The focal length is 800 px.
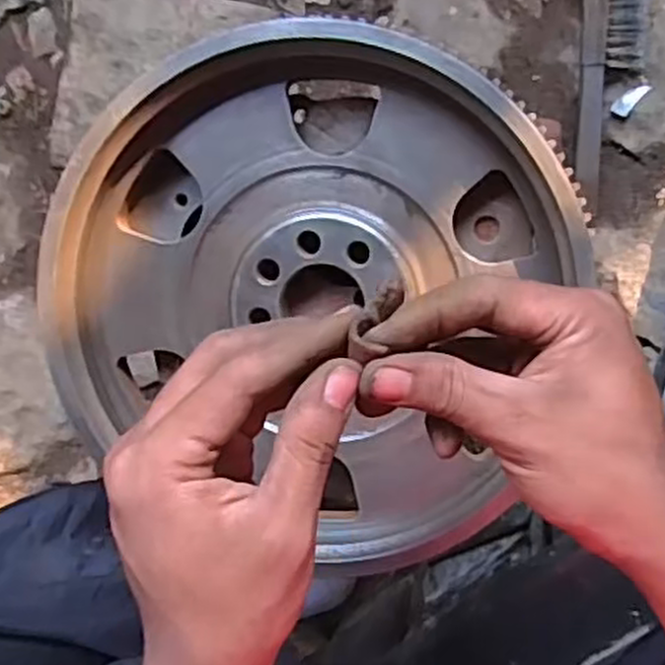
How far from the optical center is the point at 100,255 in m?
0.496

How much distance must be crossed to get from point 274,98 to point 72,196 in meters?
0.125

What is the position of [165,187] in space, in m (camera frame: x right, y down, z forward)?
(-0.101, -0.089, 0.514)

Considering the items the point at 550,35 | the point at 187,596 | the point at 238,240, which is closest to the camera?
the point at 187,596

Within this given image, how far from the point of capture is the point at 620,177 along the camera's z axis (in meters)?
0.689

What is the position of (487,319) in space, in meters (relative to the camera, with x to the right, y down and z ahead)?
(0.057, -0.005, 0.283)

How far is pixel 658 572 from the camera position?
0.271 metres

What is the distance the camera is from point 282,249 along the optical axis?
0.476 meters

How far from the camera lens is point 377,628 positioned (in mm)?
638

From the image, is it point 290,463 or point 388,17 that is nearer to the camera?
point 290,463

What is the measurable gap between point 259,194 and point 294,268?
0.158 feet

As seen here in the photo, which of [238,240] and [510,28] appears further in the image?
[510,28]

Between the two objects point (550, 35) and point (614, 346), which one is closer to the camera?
point (614, 346)

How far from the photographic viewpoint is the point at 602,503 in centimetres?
26.8

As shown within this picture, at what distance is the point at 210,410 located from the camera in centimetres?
27.5

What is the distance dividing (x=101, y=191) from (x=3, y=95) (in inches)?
16.35

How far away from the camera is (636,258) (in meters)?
0.679

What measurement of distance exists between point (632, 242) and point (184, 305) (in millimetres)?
406

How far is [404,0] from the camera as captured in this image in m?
0.719

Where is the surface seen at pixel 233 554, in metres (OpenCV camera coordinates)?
(-0.031, 0.071, 0.262)

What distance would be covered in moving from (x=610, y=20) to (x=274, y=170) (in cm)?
35.9

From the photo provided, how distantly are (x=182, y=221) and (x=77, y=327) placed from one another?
88mm

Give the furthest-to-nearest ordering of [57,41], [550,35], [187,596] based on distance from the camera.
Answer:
[57,41], [550,35], [187,596]
